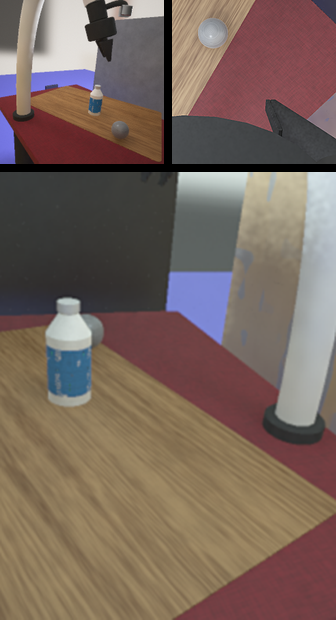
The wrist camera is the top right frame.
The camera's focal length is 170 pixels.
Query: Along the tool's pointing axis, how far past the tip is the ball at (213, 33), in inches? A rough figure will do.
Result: 10 in in the pointing direction.
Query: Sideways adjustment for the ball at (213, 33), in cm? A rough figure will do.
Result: 2 cm to the left, roughly.
